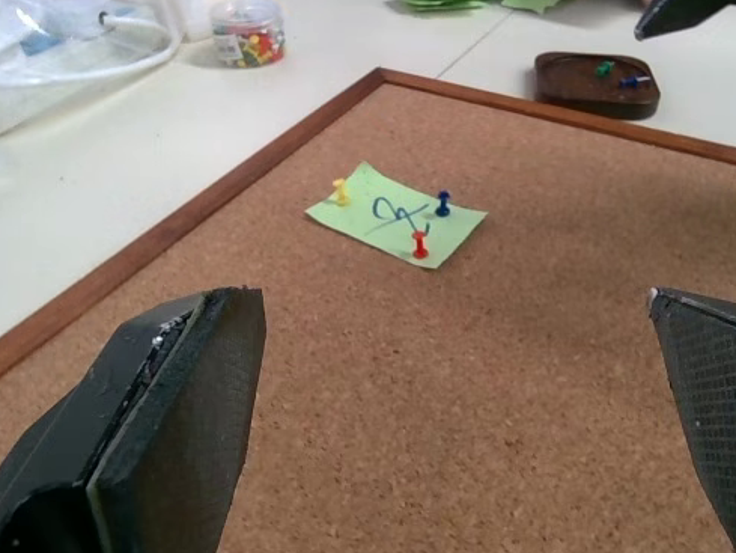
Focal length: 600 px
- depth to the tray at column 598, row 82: 16.9 inches.
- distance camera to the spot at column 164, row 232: 12.0 inches.
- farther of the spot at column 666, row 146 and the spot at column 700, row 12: The spot at column 666, row 146.
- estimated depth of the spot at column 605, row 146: 14.2 inches.
